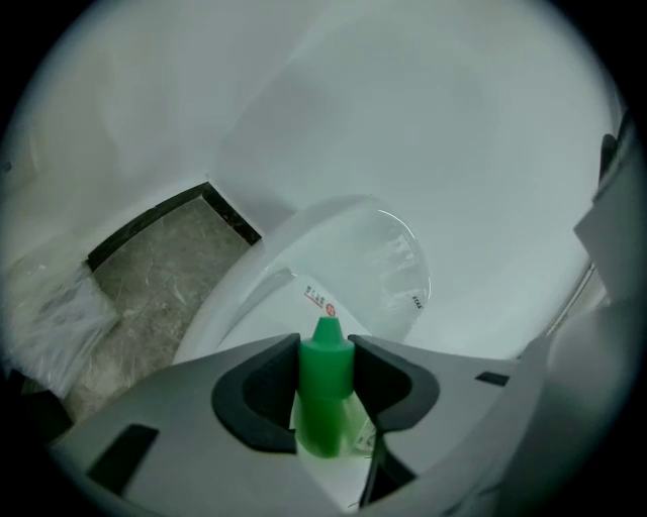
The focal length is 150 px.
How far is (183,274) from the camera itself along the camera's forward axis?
587 millimetres
